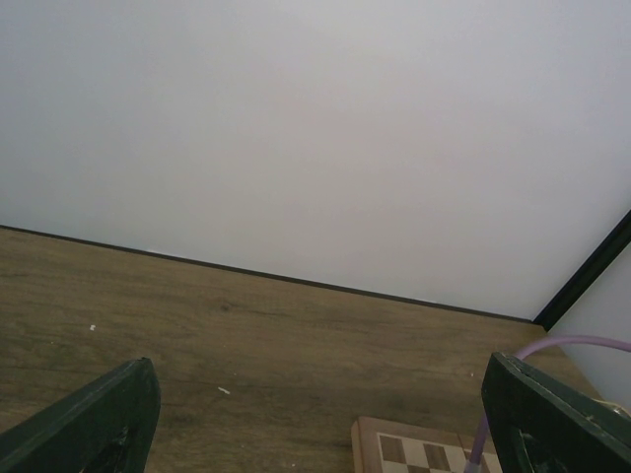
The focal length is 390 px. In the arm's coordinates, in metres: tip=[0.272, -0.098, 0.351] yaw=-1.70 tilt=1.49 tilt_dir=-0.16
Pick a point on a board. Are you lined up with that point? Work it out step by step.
Board: at (386, 447)
Spot straight below the gripper: below the picture
Gap right in the picture ≈ 0.199 m
Gap up in the picture ≈ 0.209 m
Picture right, in the arm's axes = (cos(yaw), sin(yaw)) = (cos(-1.70), sin(-1.70)) = (-0.129, -0.992)
Picture up, in the arm's axes = (-sin(yaw), cos(yaw)) = (0.992, -0.129)
Move = gap right × picture right + gap up × picture up = 0.199 × (-0.129, -0.992) + 0.209 × (0.992, -0.129) = (0.182, -0.224) m
Goal = tip + move = (0.272, -0.098) + (0.182, -0.224) = (0.454, -0.322) m
Length of the move = √(0.182² + (-0.224)²) = 0.289 m
Lined up (within 0.02 m)? 0.289 ≥ 0.02, so no
